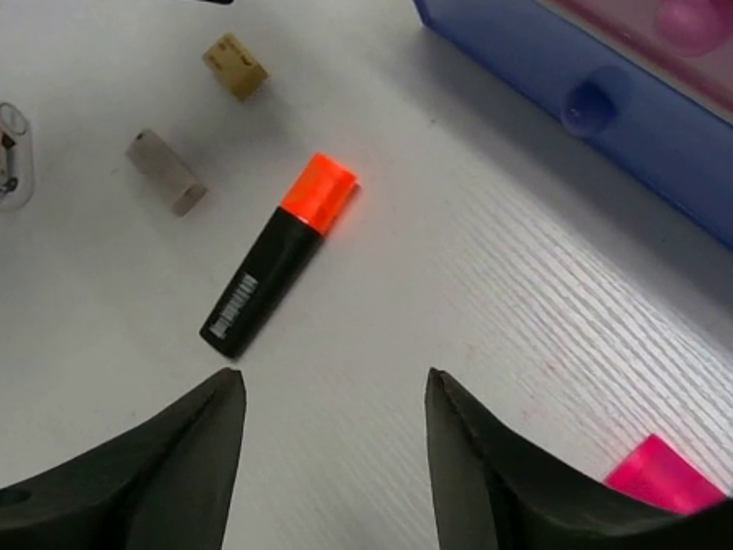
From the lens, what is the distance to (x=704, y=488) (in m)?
0.213

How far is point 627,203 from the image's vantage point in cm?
26.7

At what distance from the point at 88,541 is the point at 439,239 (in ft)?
0.785

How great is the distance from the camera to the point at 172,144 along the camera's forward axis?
36.5cm

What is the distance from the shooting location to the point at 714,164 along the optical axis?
0.210 meters

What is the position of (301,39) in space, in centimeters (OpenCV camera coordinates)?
(-3.6, -12.8, 35.6)

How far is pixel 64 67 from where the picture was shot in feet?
1.373

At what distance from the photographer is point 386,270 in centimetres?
29.5

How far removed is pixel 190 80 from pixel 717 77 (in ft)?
0.941

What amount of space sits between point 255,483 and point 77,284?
16.1cm

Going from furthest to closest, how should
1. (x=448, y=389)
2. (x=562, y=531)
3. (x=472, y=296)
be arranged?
(x=472, y=296) > (x=448, y=389) > (x=562, y=531)

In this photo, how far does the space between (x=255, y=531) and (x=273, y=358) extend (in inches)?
3.09

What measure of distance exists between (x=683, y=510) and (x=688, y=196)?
0.373 ft

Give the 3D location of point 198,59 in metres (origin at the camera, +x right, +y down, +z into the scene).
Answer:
(-0.098, -0.125, 0.378)

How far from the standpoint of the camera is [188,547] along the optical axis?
100 millimetres

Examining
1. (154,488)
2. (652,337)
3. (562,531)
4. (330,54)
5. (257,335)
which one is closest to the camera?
(562,531)

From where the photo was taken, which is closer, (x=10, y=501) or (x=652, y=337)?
(x=10, y=501)

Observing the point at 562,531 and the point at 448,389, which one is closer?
the point at 562,531

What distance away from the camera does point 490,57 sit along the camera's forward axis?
0.975 ft

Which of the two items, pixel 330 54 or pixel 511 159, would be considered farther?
pixel 330 54

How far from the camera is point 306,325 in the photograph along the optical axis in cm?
30.0

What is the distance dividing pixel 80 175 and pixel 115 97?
0.174 feet

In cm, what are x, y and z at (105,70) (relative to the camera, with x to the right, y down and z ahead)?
(-16.3, -12.7, 40.4)
